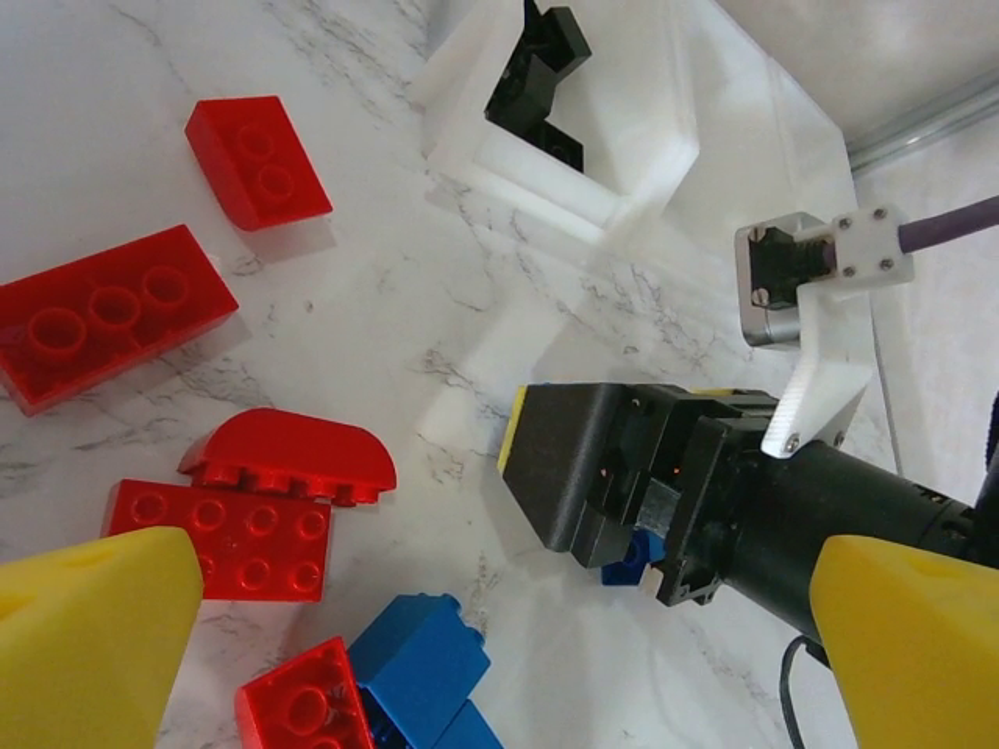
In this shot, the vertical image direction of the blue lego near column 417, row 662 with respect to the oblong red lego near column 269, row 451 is down.
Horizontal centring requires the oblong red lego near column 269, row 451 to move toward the right.
